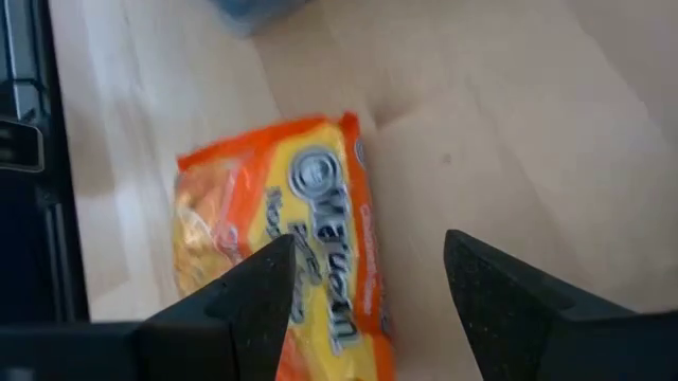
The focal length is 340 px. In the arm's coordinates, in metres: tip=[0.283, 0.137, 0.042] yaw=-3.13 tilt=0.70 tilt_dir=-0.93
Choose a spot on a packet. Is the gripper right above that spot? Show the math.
Packet: at (323, 238)
Where the gripper would land: (411, 250)
Offset right in the picture ≈ -0.029 m
Offset up in the picture ≈ 0.004 m
Picture right, in the arm's axes = (cos(yaw), sin(yaw)) = (cos(-3.13), sin(-3.13)) = (-1.000, -0.012)
Picture up, in the arm's axes = (-sin(yaw), cos(yaw)) = (0.012, -1.000)
Move = offset right × picture right + offset up × picture up = -0.029 × (-1.000, -0.012) + 0.004 × (0.012, -1.000) = (0.029, -0.004) m
Goal = tip + move = (0.283, 0.137) + (0.029, -0.004) = (0.312, 0.133) m
Distance to move = √(0.029² + (-0.004)²) = 0.029 m
Lined up (within 0.02 m)? 0.029 ≥ 0.02, so no
